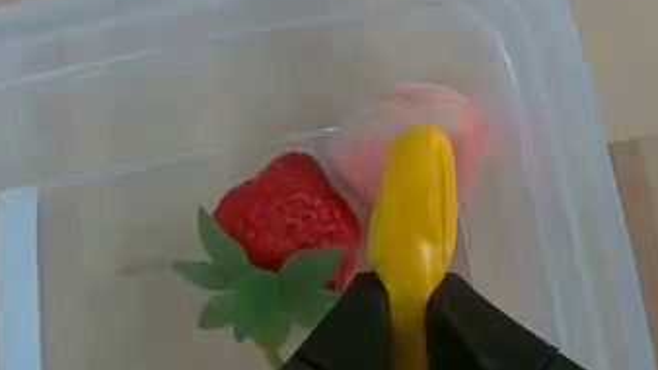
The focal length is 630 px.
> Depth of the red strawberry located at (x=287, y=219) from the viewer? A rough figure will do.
127mm.
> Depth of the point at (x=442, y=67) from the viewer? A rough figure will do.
151mm.
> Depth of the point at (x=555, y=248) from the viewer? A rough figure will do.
151mm.
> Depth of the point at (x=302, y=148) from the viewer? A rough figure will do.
161mm.
